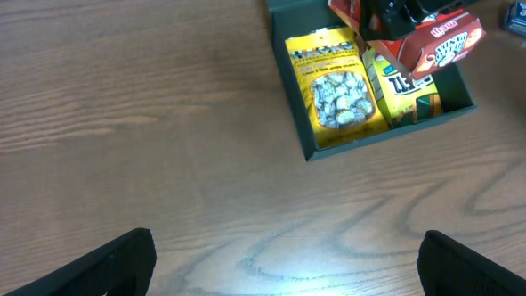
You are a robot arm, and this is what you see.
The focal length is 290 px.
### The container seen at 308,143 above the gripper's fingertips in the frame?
Yes.

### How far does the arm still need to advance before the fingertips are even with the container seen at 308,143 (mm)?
237 mm.

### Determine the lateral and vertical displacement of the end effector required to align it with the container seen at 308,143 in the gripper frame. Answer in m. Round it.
0.03 m to the right / 0.08 m down.

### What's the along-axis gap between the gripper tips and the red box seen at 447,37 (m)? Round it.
0.19 m.

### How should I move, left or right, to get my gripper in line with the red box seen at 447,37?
Right.

